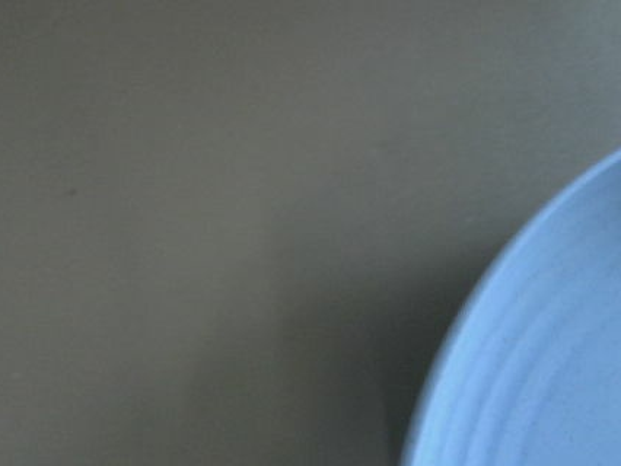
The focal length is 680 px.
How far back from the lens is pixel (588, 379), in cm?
Approx. 18.5 cm
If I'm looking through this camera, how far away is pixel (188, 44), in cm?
Approx. 18.2 cm
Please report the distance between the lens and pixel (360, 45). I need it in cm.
Approx. 18.8 cm
